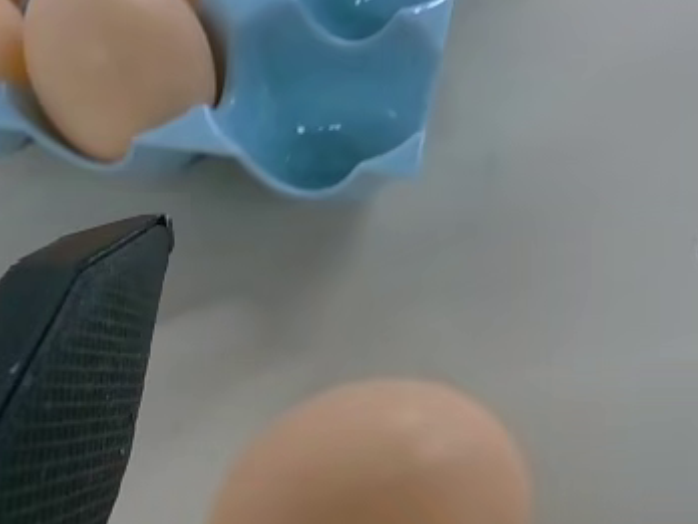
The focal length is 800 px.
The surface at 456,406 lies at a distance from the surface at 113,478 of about 7.2 cm.
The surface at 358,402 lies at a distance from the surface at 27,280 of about 7.8 cm.
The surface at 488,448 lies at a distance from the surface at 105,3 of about 12.1 cm.
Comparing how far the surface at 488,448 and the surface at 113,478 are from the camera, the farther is the surface at 488,448.
